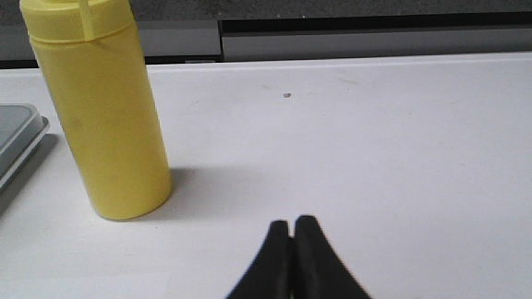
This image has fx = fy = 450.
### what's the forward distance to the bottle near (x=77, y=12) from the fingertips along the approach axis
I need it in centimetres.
16.5 centimetres

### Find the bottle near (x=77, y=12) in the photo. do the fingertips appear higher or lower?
lower

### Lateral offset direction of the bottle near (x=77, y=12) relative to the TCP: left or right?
left

